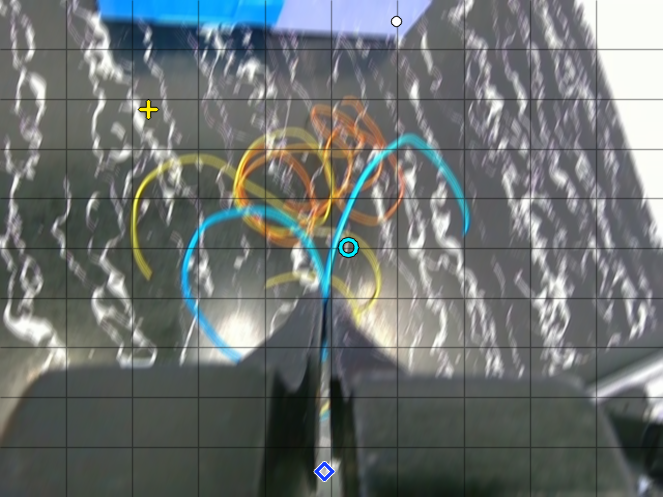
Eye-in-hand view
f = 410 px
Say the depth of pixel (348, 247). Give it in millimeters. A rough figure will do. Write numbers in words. Four hundred millimetres.
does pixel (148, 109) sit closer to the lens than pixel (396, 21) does Yep.
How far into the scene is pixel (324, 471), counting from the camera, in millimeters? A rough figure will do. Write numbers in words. Three hundred fifty-one millimetres.
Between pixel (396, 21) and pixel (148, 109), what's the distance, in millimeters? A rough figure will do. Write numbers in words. Two hundred eighty-one millimetres.
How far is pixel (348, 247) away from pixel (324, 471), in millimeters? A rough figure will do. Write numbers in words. Two hundred four millimetres.
